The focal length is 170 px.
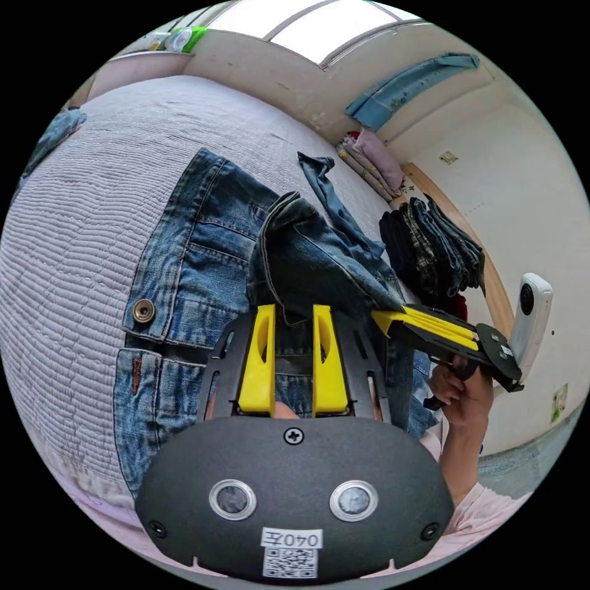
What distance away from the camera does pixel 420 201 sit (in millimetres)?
644

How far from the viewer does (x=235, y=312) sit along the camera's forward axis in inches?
7.01

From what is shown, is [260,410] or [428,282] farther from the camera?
[428,282]

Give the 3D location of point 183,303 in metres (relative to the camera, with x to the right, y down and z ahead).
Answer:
(-0.112, 0.003, 0.147)

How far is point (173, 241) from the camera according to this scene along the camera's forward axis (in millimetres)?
160

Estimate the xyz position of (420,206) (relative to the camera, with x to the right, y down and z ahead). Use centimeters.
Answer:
(59.7, -45.5, 64.9)

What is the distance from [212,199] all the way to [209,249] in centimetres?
8.1

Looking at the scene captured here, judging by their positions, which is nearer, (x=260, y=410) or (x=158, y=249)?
(x=260, y=410)

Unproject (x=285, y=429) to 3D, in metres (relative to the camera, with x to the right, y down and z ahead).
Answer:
(-0.004, 0.042, 0.047)

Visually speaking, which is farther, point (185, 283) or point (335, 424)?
point (185, 283)

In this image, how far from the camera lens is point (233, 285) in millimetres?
195

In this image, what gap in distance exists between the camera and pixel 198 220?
0.190m

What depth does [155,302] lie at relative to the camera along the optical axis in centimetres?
13.0

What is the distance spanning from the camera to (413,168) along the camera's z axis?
134.1cm

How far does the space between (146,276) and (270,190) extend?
10.30 inches

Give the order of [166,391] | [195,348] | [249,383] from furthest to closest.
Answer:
1. [195,348]
2. [166,391]
3. [249,383]

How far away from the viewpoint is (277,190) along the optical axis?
0.370 metres

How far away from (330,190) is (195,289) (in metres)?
0.527

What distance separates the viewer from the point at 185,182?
16.7cm

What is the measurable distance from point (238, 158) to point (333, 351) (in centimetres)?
48.9

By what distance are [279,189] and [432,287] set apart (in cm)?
83.6

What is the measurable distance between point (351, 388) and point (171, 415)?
0.143 metres

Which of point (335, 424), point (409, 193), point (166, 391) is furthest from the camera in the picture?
point (409, 193)
